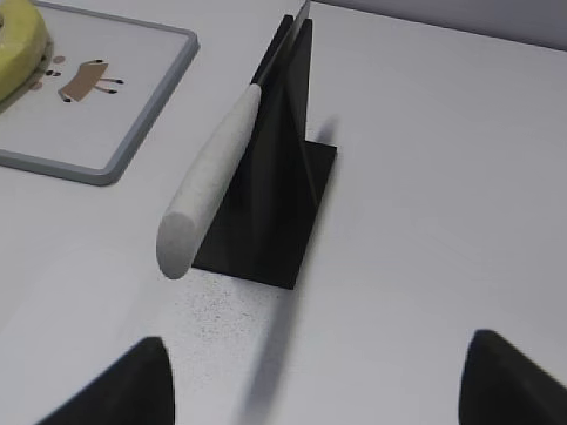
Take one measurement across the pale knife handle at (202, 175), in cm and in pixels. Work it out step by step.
Physical size: about 2.0 cm
Edges: (189, 169), (227, 188)
Size in the image = sqrt((227 - 189)^2 + (188 - 169)^2) = 42 px
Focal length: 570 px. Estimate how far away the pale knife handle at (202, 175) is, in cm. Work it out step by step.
Depth = focal length * physical size / size in the image = 570 * 2.0 / 42 = 27.1 cm
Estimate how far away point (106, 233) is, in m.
0.43
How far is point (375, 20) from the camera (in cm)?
64.1
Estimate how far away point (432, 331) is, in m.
0.40
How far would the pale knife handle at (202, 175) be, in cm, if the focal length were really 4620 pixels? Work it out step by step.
Depth = focal length * physical size / size in the image = 4620 * 2.0 / 42 = 220.0 cm
